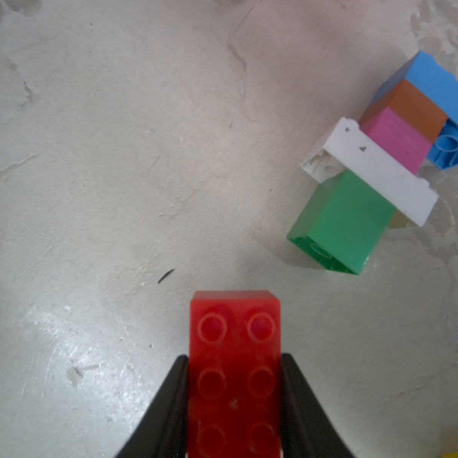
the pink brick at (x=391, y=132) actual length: 33 mm.
